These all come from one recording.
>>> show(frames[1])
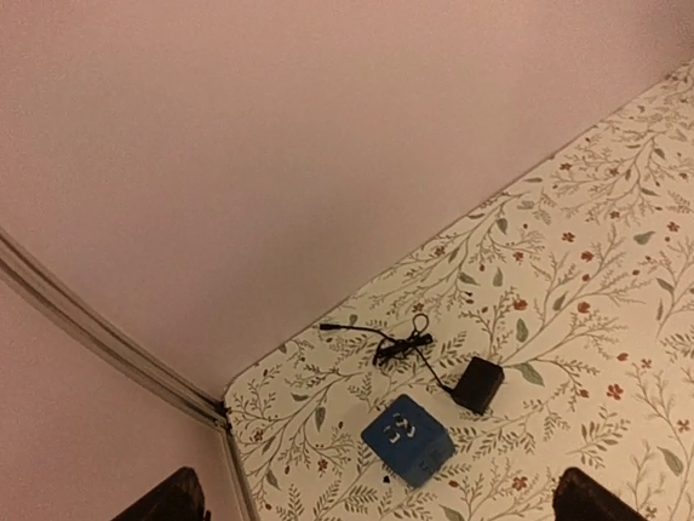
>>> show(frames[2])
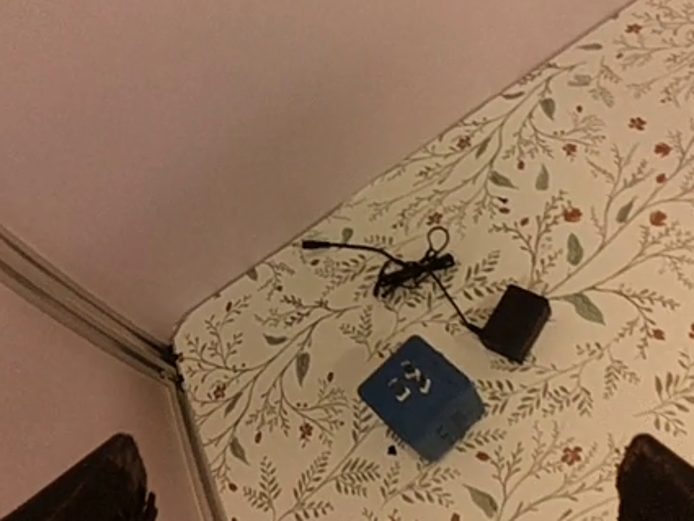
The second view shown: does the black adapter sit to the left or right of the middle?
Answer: Right.
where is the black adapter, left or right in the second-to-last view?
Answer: Right.
